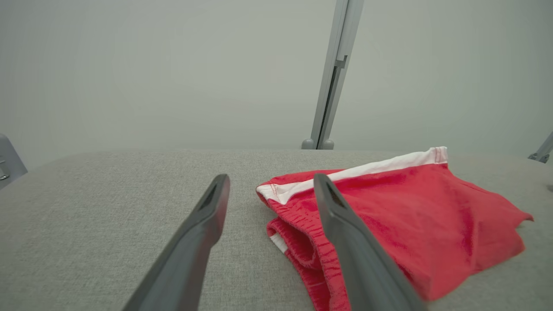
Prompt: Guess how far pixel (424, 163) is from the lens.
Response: around 32 centimeters

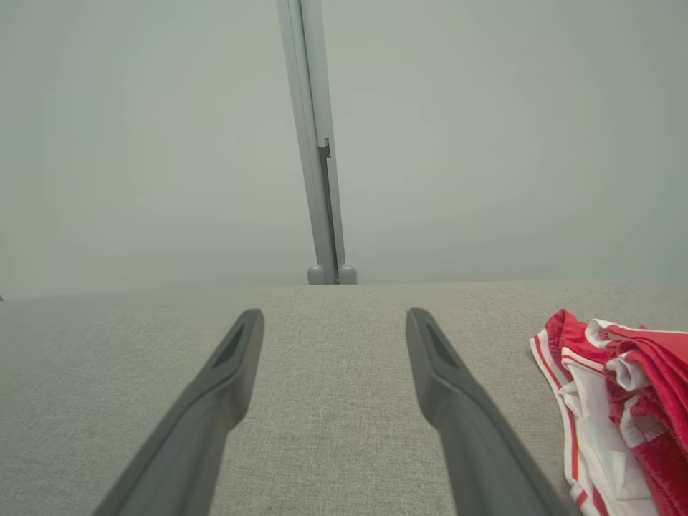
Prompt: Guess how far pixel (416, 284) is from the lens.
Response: around 45 centimeters

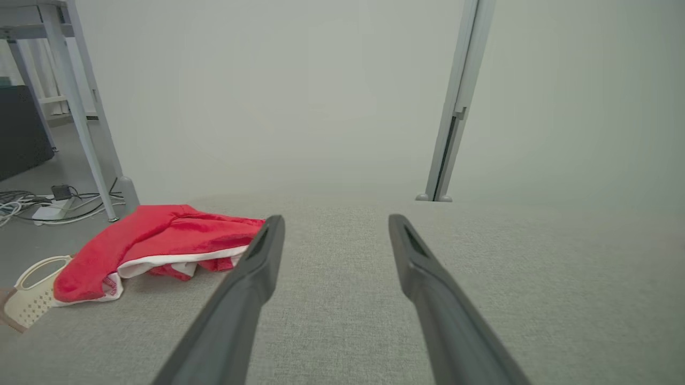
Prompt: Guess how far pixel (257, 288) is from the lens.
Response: around 8 centimeters

